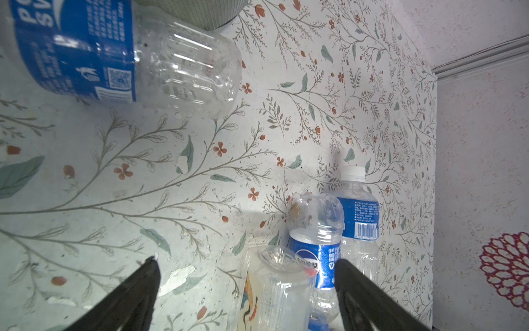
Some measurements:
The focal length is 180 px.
* **TCP vertical move in camera frame for the Pocari Sweat bottle at column 109, row 51:** Up.
* **the Pocari Sweat bottle at column 109, row 51 forward separation from the jaw tips along the gripper's pointing direction:** 50 millimeters.
* **left or right from the fingertips to the Pocari Sweat bottle at column 109, row 51:** Left.
